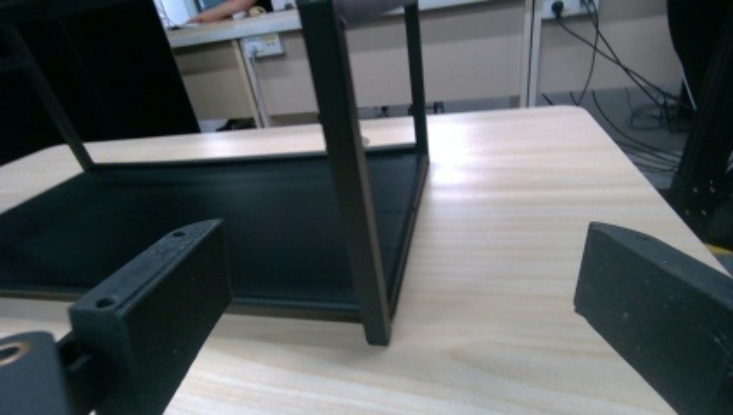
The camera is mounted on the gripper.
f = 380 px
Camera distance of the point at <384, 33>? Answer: 1.134 m
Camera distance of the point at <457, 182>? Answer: 0.205 m
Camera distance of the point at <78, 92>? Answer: 1.149 m
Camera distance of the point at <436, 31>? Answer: 1.090 m
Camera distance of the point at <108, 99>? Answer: 1.172 m
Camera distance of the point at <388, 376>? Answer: 0.107 m
